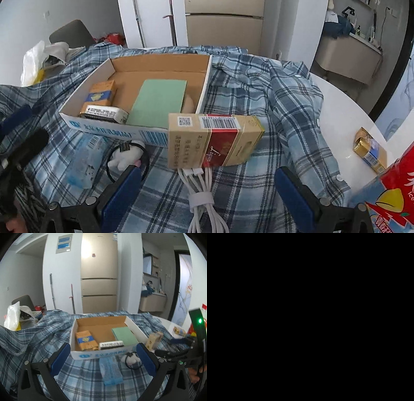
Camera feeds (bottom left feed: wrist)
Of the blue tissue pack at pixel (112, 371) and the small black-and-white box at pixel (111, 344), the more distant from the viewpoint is the small black-and-white box.
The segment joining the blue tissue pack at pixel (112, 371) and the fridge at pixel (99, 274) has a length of 109.8 centimeters.
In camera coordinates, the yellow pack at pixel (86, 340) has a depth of 24.2 centimeters.
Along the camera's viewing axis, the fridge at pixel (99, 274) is 95.8 centimeters out.
